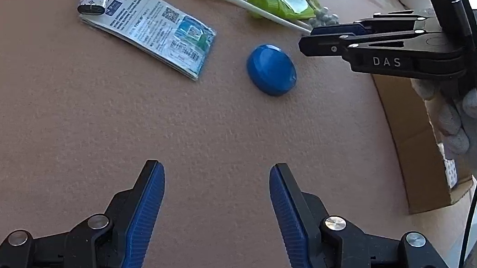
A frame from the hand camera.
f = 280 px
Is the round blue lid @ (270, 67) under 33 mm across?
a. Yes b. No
b.

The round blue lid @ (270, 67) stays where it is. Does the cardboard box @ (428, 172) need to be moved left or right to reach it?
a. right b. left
b.

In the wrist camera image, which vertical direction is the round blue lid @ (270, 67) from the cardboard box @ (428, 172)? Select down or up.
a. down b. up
b.

